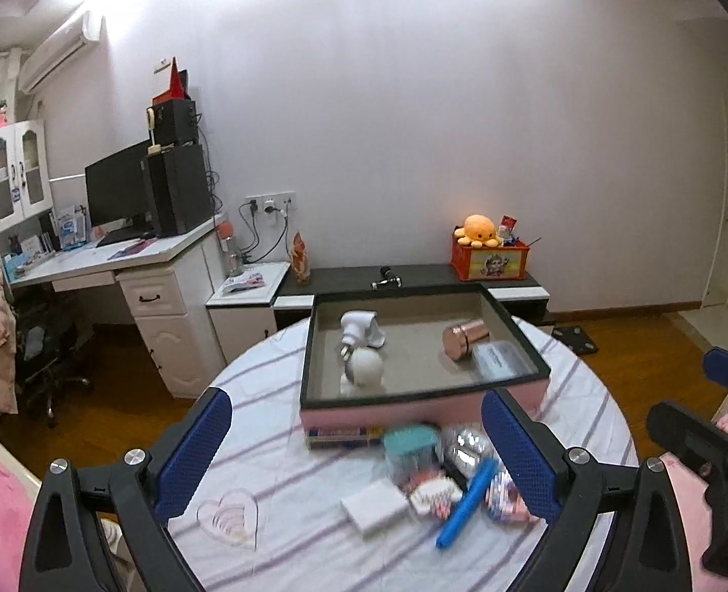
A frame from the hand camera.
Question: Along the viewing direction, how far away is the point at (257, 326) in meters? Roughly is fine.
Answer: 1.2 m

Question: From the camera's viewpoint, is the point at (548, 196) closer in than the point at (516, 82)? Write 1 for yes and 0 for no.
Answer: 0

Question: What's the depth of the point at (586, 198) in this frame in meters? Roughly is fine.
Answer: 1.3 m

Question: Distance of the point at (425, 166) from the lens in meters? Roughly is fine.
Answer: 1.3 m

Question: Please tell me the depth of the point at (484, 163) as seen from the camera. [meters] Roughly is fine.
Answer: 1.3 m

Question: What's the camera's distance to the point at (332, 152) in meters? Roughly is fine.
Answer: 1.3 m

